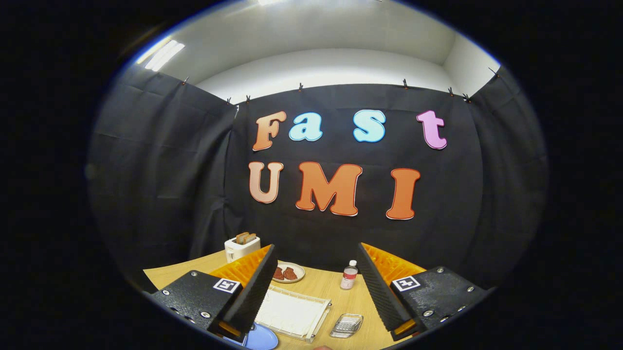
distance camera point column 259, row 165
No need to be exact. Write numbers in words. one hundred two centimetres
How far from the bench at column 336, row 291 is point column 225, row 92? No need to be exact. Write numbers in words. two hundred thirty-eight centimetres
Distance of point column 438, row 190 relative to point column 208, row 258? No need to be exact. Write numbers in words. one hundred twenty-nine centimetres
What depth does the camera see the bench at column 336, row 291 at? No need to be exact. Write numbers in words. fifty-one centimetres
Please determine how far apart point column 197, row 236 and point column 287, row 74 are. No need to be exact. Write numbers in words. one hundred eighty centimetres
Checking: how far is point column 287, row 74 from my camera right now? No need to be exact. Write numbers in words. one hundred twenty-one centimetres
